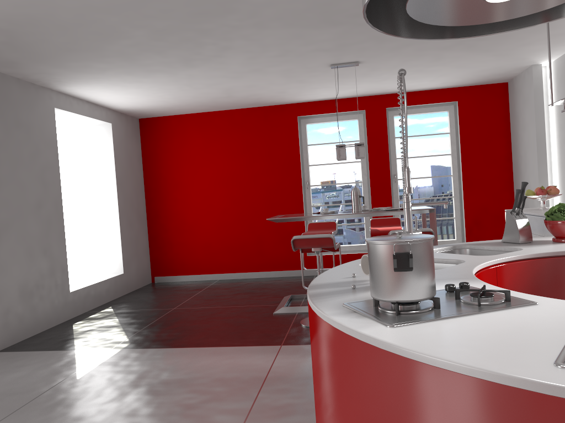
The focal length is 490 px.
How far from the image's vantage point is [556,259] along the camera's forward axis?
7.39ft

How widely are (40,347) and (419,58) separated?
15.6 ft

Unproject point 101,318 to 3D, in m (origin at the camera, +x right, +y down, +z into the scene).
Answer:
(-2.04, 1.20, 5.49)

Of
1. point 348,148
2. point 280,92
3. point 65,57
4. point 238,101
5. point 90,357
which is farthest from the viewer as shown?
point 348,148

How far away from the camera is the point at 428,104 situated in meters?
7.05

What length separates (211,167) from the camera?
297 inches

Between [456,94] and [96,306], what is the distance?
18.5 feet

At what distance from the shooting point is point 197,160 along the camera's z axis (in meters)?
7.57

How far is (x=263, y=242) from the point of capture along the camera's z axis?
747cm

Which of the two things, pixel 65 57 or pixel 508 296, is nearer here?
pixel 508 296

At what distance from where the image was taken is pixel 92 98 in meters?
6.06

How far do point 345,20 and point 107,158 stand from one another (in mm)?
4195

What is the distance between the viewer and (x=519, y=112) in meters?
6.47

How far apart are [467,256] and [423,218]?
334 cm

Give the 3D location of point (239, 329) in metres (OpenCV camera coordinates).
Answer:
(-0.40, 1.11, 4.60)

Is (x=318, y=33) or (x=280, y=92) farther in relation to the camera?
(x=280, y=92)

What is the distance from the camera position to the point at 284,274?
742cm

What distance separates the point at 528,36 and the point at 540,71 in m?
1.38

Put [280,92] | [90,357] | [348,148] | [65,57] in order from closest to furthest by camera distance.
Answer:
[90,357], [65,57], [280,92], [348,148]

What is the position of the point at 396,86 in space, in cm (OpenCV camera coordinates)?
(154, -169, 660)

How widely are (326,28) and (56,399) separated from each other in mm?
3450

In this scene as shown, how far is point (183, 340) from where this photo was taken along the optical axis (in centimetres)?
436

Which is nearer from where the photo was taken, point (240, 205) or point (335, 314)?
point (335, 314)
